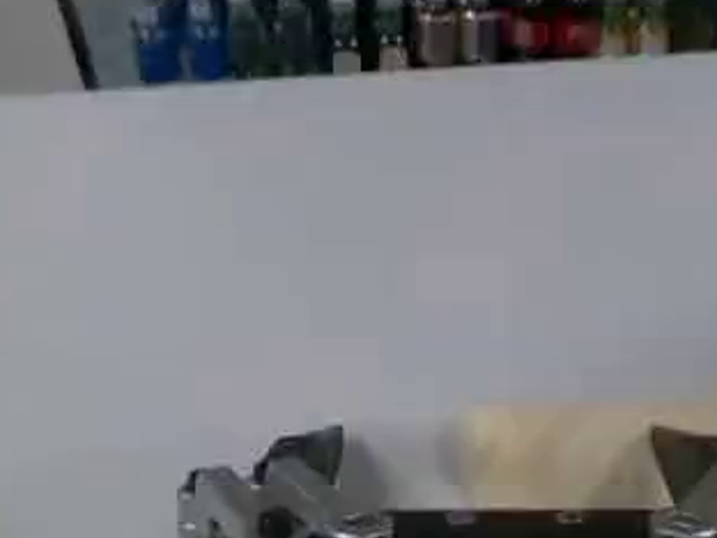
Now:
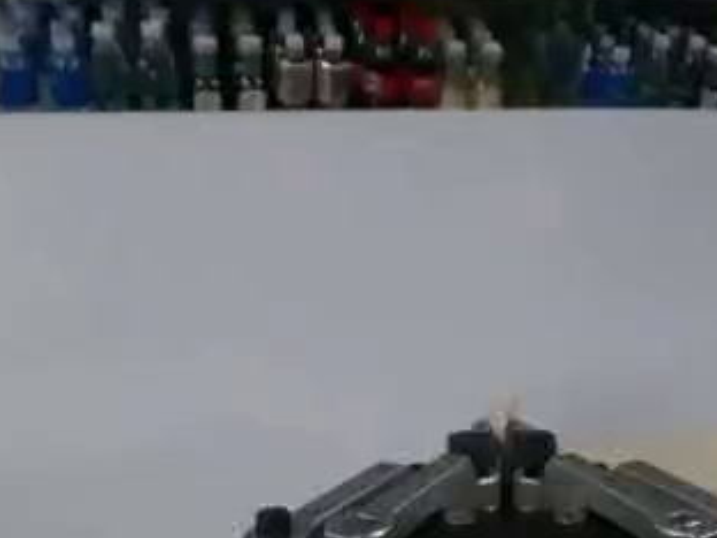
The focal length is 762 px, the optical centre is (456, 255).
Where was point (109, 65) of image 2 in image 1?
[245, 32]
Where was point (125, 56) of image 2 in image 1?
[261, 21]
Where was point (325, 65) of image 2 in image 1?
[470, 16]
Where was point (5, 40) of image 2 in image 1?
[145, 12]
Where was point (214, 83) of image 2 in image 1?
[353, 44]
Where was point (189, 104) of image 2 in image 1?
[328, 68]
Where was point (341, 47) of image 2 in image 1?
out of view
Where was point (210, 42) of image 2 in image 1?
[347, 0]
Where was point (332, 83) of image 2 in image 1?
[478, 36]
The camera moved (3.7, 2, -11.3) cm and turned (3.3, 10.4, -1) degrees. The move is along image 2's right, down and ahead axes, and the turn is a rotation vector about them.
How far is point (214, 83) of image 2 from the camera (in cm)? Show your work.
Match in image 1: (353, 44)
Lens distortion: small
With the camera's turn undone = (353, 44) rotated by (-3.3, -10.4, 1) degrees = (213, 80)
Disparity in y = 80 − 83 = -3 px, too small to triangulate
Depth ≈ 128.7 cm
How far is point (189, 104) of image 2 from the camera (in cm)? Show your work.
Match in image 1: (328, 68)
Lens distortion: small
With the camera's turn undone = (328, 68) rotated by (-3.3, -10.4, 1) degrees = (185, 103)
Disparity in x = 185 − 189 = -4 px, too small to triangulate
Depth ≈ 129.6 cm
